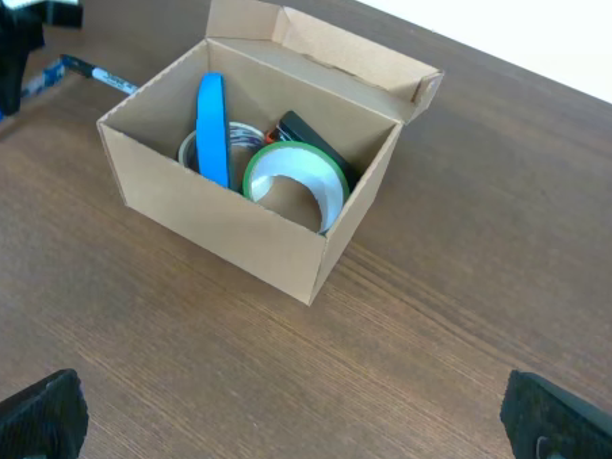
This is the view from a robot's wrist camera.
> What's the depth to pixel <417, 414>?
12.8 inches.
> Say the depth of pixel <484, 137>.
19.9 inches.
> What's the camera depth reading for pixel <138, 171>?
13.2 inches.
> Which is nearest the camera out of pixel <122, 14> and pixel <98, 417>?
Pixel <98, 417>.
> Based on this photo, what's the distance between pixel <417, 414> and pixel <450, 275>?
5.0 inches.
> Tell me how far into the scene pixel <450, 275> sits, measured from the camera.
15.6 inches.
